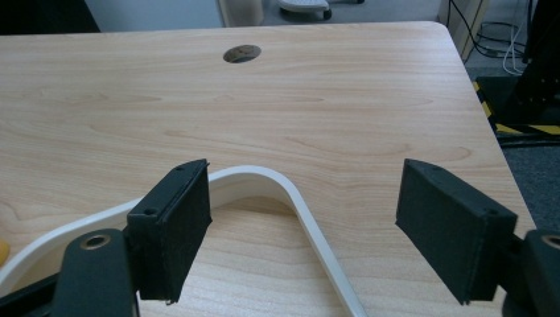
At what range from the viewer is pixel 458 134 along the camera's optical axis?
22.3 cm

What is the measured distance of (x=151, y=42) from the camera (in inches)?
16.85

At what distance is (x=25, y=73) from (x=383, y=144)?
1.619 ft

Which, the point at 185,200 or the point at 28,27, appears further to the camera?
the point at 28,27

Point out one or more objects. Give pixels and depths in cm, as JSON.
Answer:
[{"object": "bent white plastic bar", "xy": [297, 205], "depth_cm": 16.1}]

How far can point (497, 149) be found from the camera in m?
0.208

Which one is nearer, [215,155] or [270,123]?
[215,155]

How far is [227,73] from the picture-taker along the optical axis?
336 mm

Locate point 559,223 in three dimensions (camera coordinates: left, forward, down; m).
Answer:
(-0.796, 0.809, 0.184)

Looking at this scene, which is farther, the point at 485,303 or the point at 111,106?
the point at 111,106

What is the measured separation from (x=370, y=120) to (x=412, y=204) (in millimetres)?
166

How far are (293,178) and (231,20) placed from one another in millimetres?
1521

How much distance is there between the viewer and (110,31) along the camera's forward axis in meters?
1.647

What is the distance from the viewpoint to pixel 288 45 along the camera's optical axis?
365 millimetres

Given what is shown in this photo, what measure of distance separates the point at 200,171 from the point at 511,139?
128.8 cm

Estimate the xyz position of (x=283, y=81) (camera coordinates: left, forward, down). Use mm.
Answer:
(-5, 309, -84)

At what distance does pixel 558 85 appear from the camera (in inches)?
39.41

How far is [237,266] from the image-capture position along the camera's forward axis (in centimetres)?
17.2
